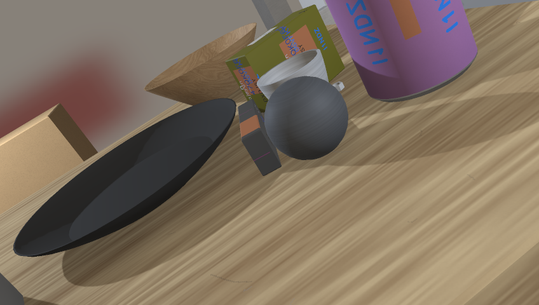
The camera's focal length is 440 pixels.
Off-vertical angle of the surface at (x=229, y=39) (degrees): 38
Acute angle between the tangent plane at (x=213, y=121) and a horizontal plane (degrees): 27
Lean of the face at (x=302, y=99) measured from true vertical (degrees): 42
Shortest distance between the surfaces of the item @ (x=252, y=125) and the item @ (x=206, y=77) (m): 0.144
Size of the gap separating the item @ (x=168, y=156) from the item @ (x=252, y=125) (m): 0.004
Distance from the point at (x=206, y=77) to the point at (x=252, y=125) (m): 0.221
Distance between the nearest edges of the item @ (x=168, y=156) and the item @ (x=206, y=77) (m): 0.038
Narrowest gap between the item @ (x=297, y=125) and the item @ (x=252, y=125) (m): 0.005
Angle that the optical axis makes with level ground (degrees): 21
